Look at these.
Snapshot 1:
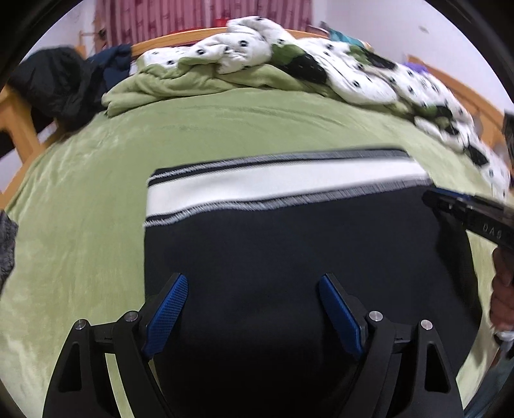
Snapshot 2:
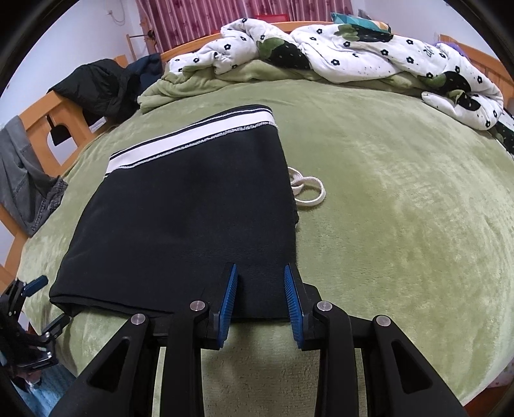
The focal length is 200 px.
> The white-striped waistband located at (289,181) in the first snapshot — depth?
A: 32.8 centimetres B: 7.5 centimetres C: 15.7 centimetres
C: 15.7 centimetres
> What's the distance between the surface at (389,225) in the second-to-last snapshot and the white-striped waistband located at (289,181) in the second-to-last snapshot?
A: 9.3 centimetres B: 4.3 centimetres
A: 9.3 centimetres
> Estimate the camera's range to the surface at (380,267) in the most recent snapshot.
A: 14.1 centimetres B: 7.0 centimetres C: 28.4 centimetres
A: 14.1 centimetres
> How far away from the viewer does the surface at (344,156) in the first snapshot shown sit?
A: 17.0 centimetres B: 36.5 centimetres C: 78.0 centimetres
A: 17.0 centimetres
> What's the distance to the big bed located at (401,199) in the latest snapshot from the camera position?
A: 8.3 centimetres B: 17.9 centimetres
B: 17.9 centimetres
